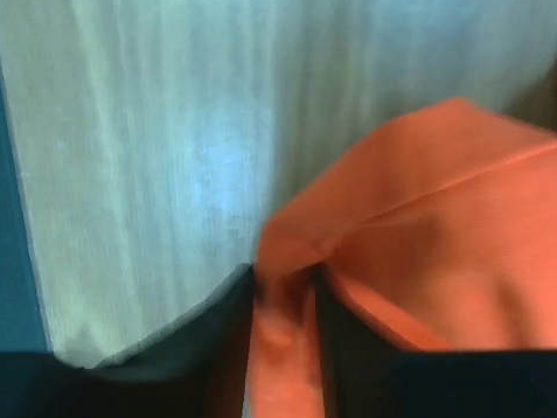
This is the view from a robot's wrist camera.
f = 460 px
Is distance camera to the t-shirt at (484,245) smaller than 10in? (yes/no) Yes
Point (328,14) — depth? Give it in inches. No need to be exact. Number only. 5
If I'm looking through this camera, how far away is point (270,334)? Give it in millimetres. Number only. 161
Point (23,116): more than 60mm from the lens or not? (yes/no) Yes
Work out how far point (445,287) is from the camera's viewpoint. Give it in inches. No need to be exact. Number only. 5
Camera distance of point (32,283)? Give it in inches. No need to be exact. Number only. 7
